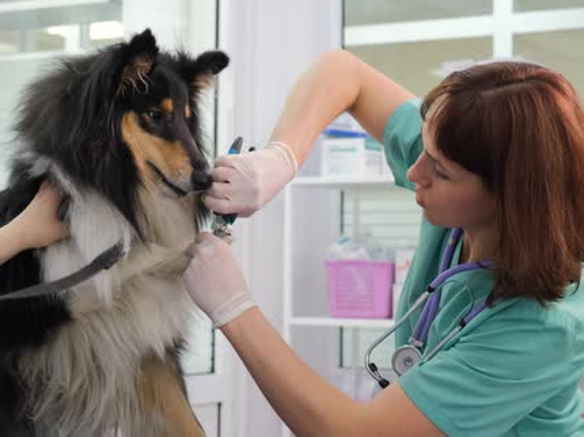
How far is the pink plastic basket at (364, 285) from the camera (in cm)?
345.1
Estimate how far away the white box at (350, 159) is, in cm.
352.3
